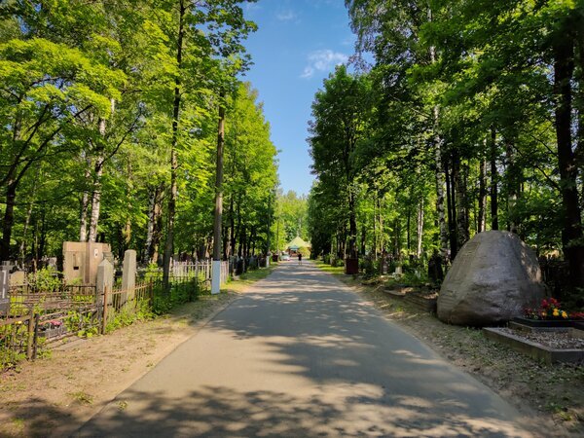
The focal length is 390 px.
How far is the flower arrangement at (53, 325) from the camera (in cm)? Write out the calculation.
Edges: (43, 325), (63, 322)
True size ≈ 36.9 cm
Size in pixels = √((63 - 43)² + (325 - 322)²) = 20 px
Depth = focal length · true size / size in pixels = 390 · 36.9 / 20 = 719.5 cm
